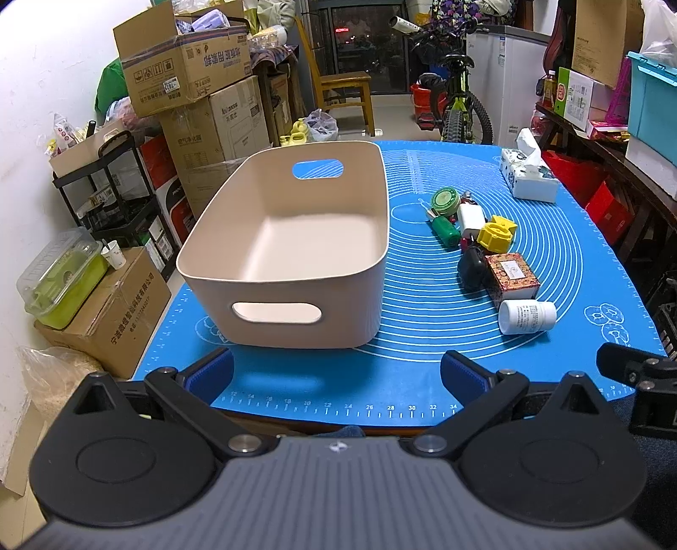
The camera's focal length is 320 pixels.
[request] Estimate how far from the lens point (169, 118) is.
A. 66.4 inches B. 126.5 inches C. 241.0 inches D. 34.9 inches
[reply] D
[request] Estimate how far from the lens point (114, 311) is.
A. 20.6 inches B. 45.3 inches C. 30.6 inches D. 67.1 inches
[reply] C
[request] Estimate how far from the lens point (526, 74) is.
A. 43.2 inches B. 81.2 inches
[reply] A
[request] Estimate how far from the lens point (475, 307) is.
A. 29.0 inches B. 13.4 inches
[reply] B
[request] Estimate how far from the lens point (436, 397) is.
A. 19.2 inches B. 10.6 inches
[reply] B
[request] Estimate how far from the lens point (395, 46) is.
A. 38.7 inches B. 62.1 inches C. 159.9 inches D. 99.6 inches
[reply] D
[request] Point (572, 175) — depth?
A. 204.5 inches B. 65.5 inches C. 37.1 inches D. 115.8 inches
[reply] C
